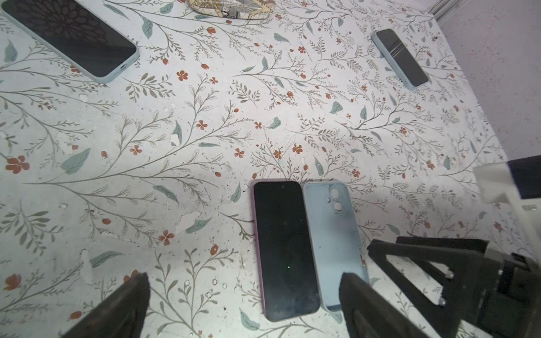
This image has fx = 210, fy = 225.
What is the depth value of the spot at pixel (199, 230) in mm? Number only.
227
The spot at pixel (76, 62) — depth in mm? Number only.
223
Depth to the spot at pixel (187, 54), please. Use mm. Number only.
297
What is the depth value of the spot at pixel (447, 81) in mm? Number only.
558
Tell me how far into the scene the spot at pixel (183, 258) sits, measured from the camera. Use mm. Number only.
212
